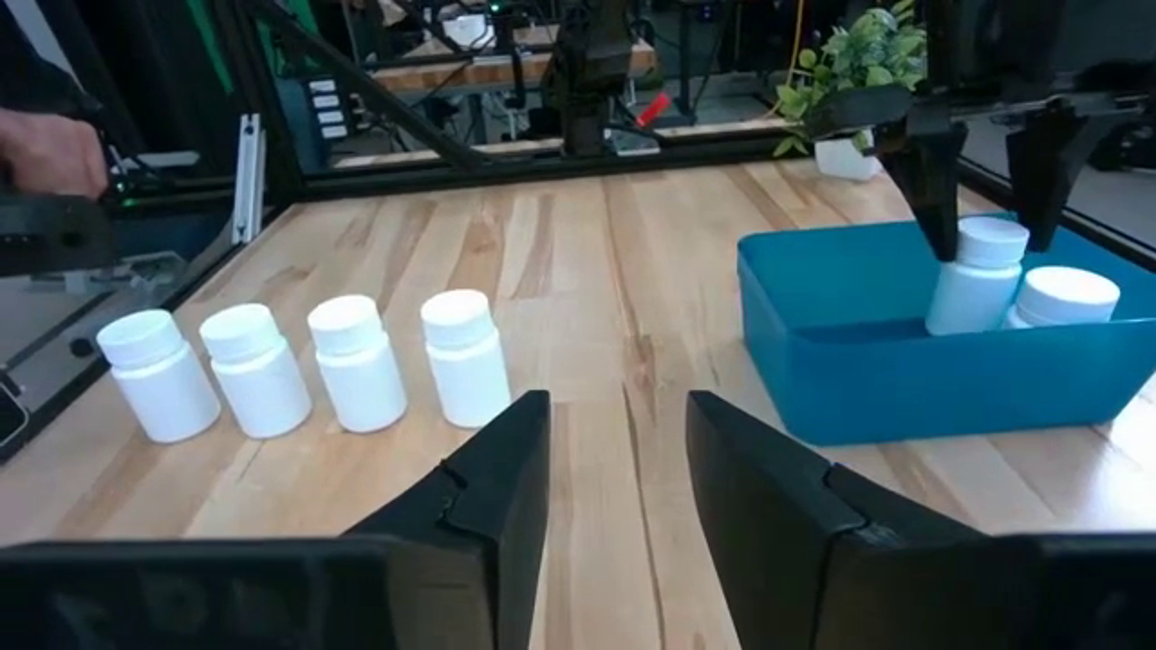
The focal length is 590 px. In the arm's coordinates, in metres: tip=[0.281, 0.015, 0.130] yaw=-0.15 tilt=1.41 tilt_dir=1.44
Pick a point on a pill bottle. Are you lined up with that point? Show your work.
Pill bottle: at (158, 372)
Going straight down, the gripper lands: below the image
Offset right in the image: about -0.257 m
Offset up in the image: about 0.181 m
Image right, in the arm's axes = (cos(yaw), sin(yaw)) = (cos(-0.15), sin(-0.15)) = (0.989, -0.149)
Image up, in the arm's axes = (-sin(yaw), cos(yaw)) = (0.149, 0.989)
Move = offset right * image right + offset up * image up = -0.257 * (0.989, -0.149) + 0.181 * (0.149, 0.989) = (-0.227, 0.217) m
Target = tip + move = (0.281, 0.015) + (-0.227, 0.217) = (0.054, 0.232) m
Distance to move = sqrt((-0.227)^2 + 0.217^2) = 0.314 m
Lined up (within 0.02 m)? 0.314 >= 0.02, so no
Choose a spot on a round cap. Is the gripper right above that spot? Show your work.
Round cap: at (138, 340)
Going straight down, the gripper lands: below the image
Offset right in the image: about -0.258 m
Offset up in the image: about 0.181 m
Image right, in the arm's axes = (cos(yaw), sin(yaw)) = (cos(-0.15), sin(-0.15)) = (0.989, -0.149)
Image up, in the arm's axes = (-sin(yaw), cos(yaw)) = (0.149, 0.989)
Move = offset right * image right + offset up * image up = -0.258 * (0.989, -0.149) + 0.181 * (0.149, 0.989) = (-0.228, 0.217) m
Target = tip + move = (0.281, 0.015) + (-0.228, 0.217) = (0.053, 0.232) m
Distance to move = sqrt((-0.228)^2 + 0.217^2) = 0.315 m
Lined up (within 0.02 m)? 0.315 >= 0.02, so no
